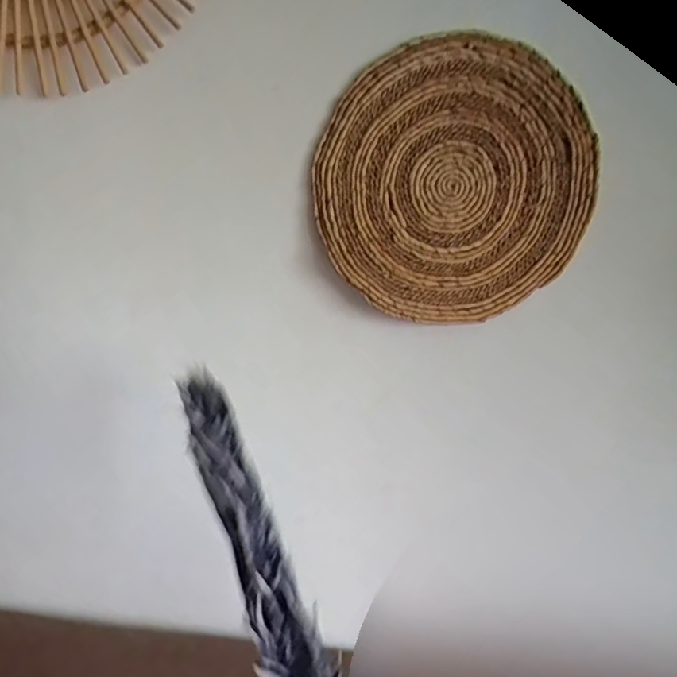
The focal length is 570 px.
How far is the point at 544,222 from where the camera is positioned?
0.732m

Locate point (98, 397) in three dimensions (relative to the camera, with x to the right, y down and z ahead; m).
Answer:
(-0.370, 0.091, 0.871)

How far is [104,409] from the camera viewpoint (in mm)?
874

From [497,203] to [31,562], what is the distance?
91.1cm

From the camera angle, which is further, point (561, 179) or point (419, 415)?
point (419, 415)

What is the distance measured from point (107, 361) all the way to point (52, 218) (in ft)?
0.732

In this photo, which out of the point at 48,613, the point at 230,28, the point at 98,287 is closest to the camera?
the point at 230,28

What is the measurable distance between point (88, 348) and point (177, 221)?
0.240 metres

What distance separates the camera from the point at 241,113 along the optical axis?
756 mm

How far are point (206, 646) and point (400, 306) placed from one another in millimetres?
613

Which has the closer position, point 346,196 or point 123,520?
point 346,196

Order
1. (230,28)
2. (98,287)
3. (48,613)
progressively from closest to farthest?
(230,28) → (98,287) → (48,613)

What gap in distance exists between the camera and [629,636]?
1.054m

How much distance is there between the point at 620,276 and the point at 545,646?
0.818m

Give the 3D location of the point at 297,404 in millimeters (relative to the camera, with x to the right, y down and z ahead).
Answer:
(-66, 107, 914)

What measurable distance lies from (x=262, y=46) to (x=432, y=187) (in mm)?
288

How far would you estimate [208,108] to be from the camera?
2.508 feet

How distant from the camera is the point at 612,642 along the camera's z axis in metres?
1.074

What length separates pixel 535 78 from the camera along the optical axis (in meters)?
0.727

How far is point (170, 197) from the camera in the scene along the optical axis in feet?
2.644

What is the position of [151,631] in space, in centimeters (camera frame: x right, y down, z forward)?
(-29.7, 46.5, 89.8)

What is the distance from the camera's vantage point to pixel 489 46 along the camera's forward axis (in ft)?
2.367
